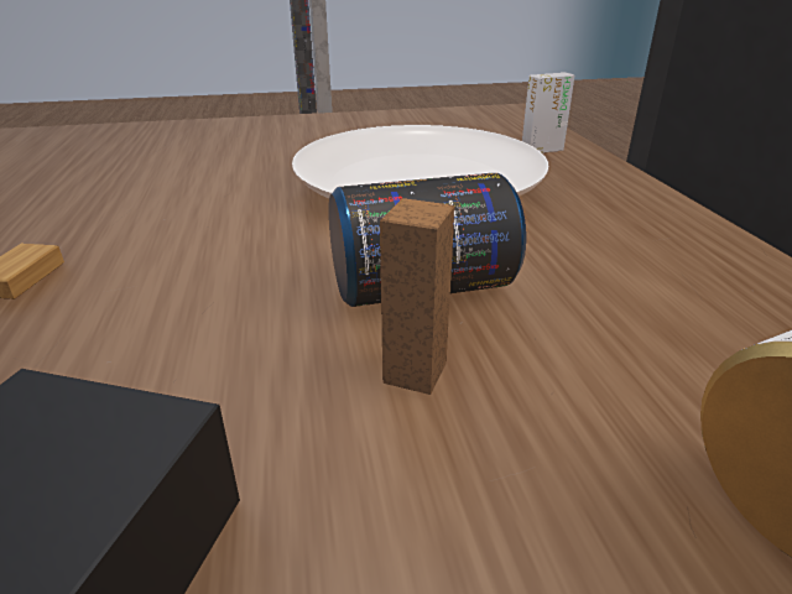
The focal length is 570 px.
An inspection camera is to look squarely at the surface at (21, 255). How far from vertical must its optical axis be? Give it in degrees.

0°

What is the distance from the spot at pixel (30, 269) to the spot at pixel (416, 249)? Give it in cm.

28.6cm

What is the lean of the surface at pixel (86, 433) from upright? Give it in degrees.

90°

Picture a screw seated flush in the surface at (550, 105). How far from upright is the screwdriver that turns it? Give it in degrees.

90°

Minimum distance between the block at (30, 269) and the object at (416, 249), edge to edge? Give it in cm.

25.5cm

